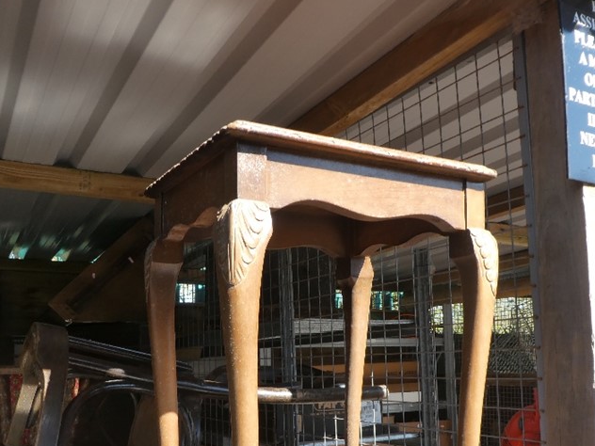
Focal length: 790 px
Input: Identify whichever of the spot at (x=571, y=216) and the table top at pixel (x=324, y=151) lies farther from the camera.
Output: the spot at (x=571, y=216)
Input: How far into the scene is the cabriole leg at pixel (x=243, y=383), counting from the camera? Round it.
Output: 31 in
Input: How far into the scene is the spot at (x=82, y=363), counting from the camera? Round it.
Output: 42 in
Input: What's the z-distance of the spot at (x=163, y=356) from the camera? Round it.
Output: 39 in
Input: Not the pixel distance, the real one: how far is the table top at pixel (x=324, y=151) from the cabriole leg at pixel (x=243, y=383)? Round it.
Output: 10 in
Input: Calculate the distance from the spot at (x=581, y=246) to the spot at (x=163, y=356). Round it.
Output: 26 in
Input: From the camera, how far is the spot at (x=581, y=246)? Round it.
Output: 48 in
